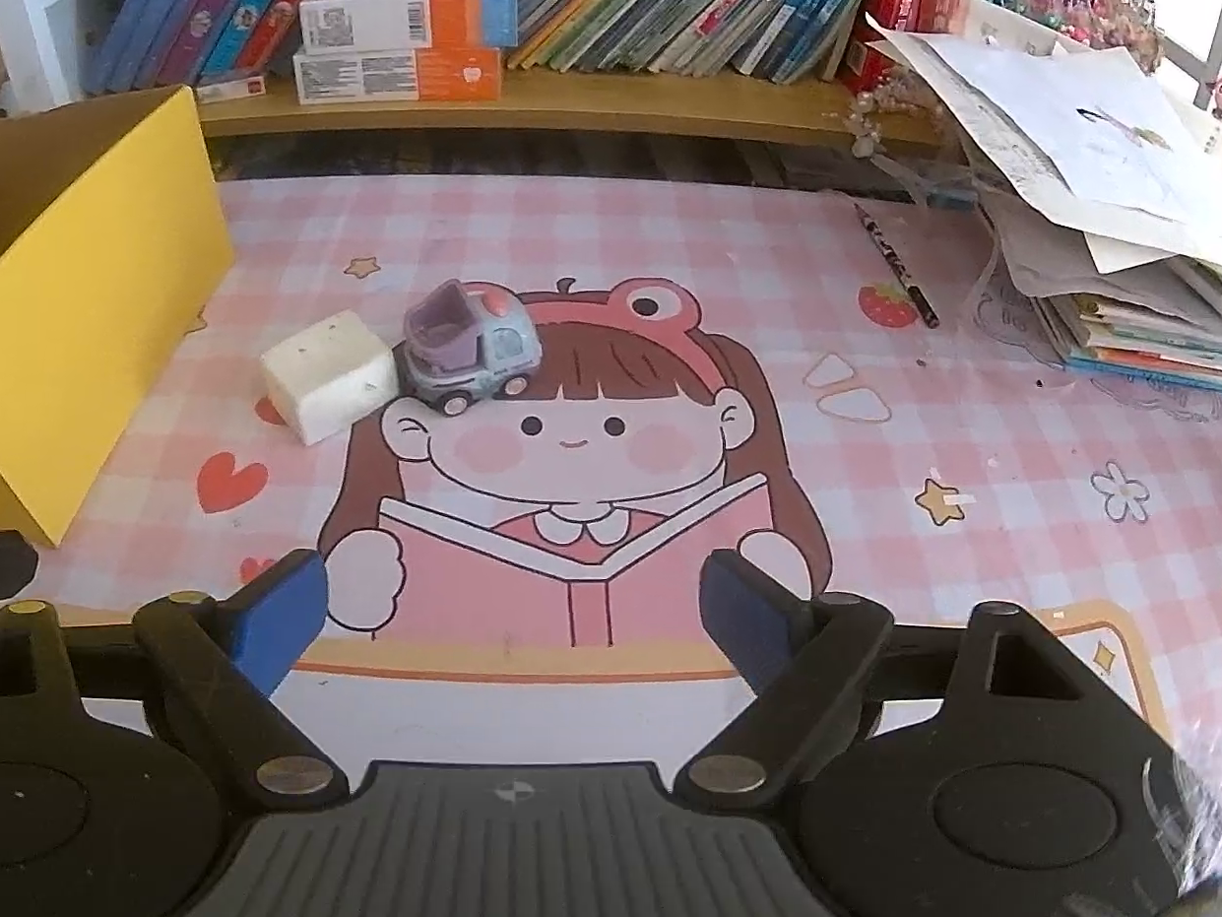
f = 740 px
Q: If paint floods the photo upward from the bottom, does the bookshelf at pixel (535, 96) stay clear of it longer than the cream sponge block at pixel (330, 373)?
A: Yes.
Q: Should I advise someone starting from the cream sponge block at pixel (330, 373) to search to the right in the image for the pen at pixel (896, 263)?
A: Yes.
Q: Suppose the small purple-grey toy car at pixel (471, 352) is to be moved into the pen at pixel (896, 263)'s column of the photo. Is the needed shift toward the left?
A: No.
Q: After exchanging the positions of the bookshelf at pixel (535, 96) and the cream sponge block at pixel (330, 373), would the camera see the cream sponge block at pixel (330, 373) as the more distant of the two?
A: Yes.
Q: Scanning this photo from bottom to top, which do you reach first, the bookshelf at pixel (535, 96) or the pen at pixel (896, 263)?
A: The pen.
Q: Which side of the cream sponge block at pixel (330, 373), right or left from the camera's view, is farther from the bookshelf at pixel (535, 96) for a hand to reach in?
A: Left.
